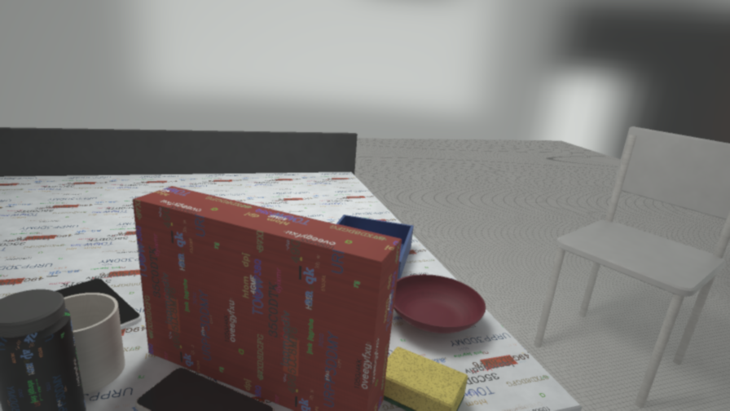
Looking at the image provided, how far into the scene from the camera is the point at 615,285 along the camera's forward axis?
7.646 feet

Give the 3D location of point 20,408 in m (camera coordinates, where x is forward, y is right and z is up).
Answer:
(0.414, -0.317, -0.186)

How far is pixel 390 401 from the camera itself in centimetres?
52.5

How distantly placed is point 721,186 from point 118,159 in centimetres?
193.5

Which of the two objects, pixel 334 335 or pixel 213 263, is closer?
pixel 334 335

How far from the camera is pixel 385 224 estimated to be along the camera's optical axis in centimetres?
93.8

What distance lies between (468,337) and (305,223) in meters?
0.332

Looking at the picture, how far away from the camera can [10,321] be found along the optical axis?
39.0 centimetres

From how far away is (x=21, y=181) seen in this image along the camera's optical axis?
1.127 metres

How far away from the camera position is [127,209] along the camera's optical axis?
39.69 inches

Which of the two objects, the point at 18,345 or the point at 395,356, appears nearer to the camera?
the point at 18,345

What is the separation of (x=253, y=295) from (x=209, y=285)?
5.8 cm

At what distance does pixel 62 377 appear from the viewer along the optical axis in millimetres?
429

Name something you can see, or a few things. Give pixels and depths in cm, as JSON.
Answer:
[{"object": "box", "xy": [267, 298], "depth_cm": 47.0}, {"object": "sponge", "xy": [422, 383], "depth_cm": 51.3}, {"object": "bowl", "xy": [437, 303], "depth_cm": 73.3}]

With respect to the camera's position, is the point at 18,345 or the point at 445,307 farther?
the point at 445,307

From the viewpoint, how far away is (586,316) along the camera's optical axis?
6.628 feet

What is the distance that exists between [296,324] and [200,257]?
13.0 cm

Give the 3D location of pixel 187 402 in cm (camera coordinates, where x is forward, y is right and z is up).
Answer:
(49.4, -19.5, -21.6)
